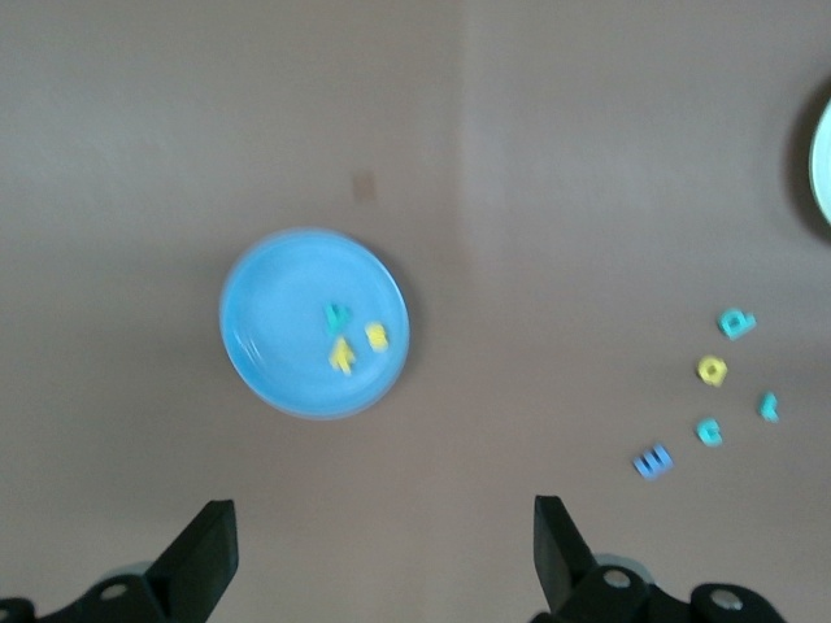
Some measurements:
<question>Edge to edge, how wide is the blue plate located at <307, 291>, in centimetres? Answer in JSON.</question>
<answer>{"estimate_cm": 19.7}</answer>
